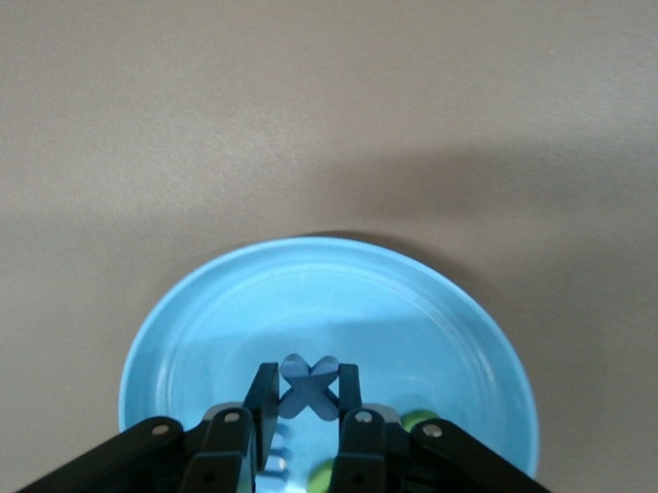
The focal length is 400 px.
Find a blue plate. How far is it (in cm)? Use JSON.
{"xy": [355, 302], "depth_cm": 19.7}
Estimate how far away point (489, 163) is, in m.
0.184
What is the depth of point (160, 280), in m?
0.210
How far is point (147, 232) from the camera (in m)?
0.206
